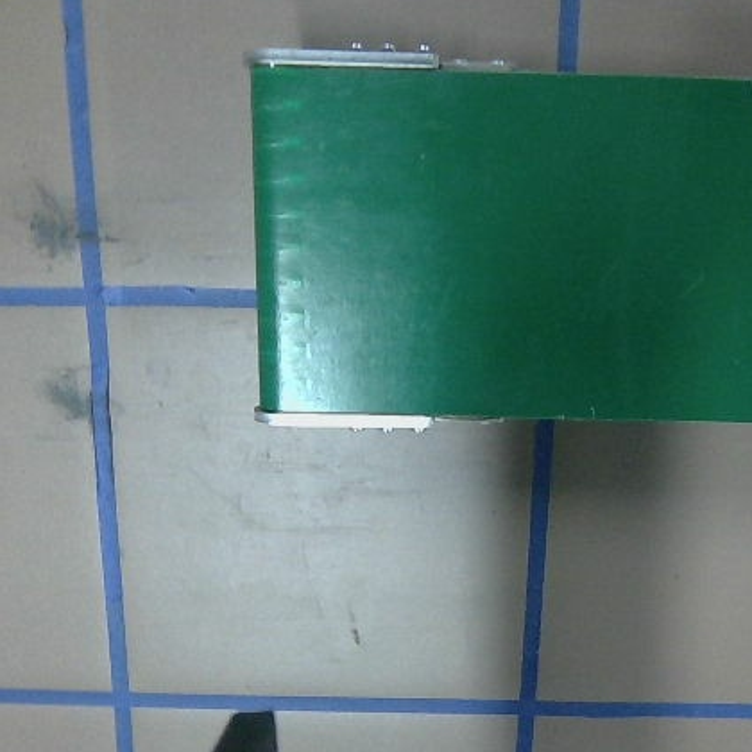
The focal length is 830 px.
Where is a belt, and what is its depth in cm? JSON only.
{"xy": [634, 246], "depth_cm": 36.1}
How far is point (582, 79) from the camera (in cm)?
34.5
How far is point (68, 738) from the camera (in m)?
0.49
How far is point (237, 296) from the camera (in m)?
0.44
